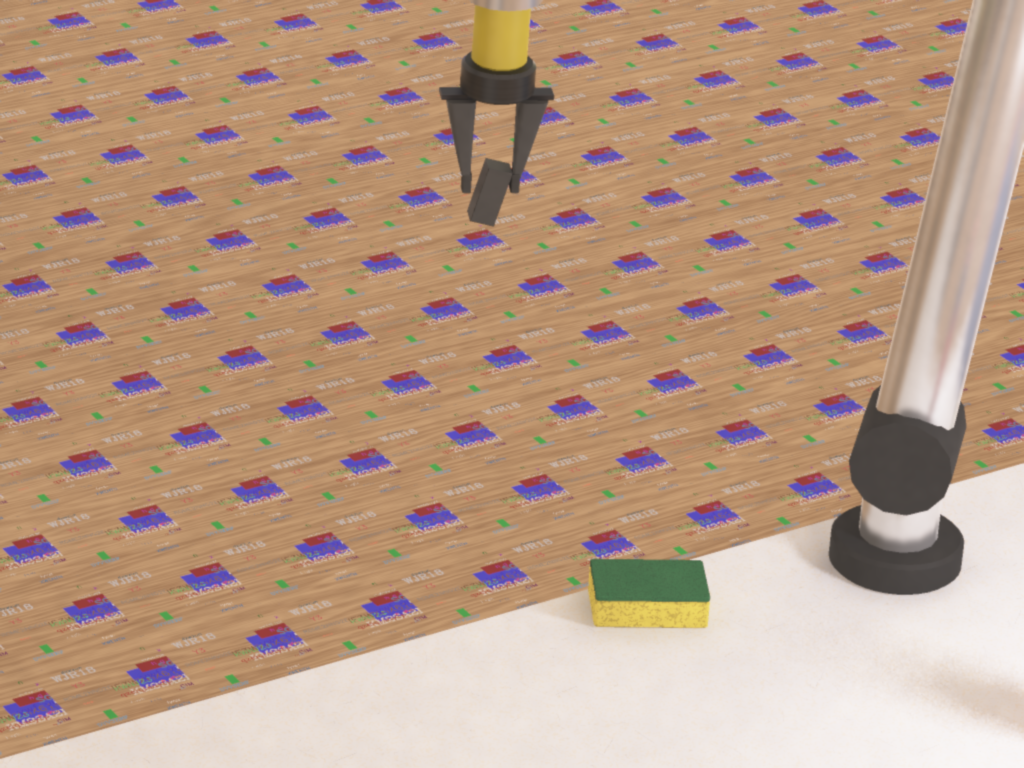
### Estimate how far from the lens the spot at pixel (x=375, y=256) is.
21.8ft

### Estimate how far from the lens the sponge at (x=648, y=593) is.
13.1ft

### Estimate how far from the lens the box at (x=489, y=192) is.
13.2ft

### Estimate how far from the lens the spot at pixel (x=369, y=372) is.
20.6ft

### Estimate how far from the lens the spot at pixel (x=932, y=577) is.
13.4ft

